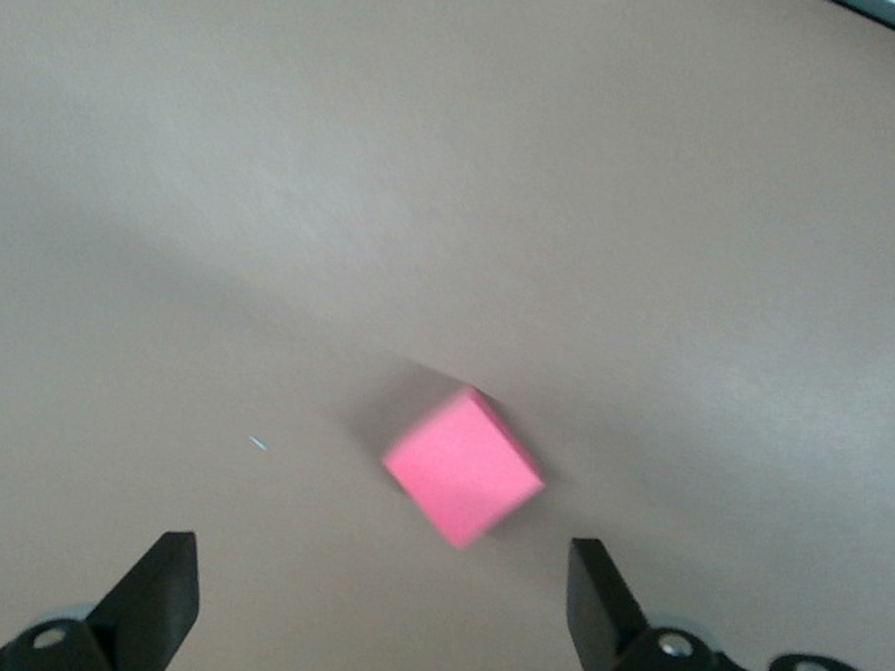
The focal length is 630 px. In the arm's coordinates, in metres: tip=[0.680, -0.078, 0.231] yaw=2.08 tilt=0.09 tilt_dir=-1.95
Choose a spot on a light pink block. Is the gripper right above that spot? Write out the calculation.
Light pink block: at (459, 463)
Where the gripper would land: (424, 441)
Gap right in the picture ≈ 0.020 m
Gap up in the picture ≈ -0.012 m
Picture right, in the arm's axes = (cos(yaw), sin(yaw)) = (cos(2.08), sin(2.08)) = (-0.487, 0.873)
Picture up, in the arm's axes = (-sin(yaw), cos(yaw)) = (-0.873, -0.487)
Move = gap right × picture right + gap up × picture up = 0.020 × (-0.487, 0.873) + (-0.012) × (-0.873, -0.487) = (0.001, 0.023) m
Target = tip + move = (0.680, -0.078) + (0.001, 0.023) = (0.681, -0.055) m
Distance to move = √(0.001² + 0.023²) = 0.023 m
Lined up (within 0.02 m)? 0.023 ≥ 0.02, so no
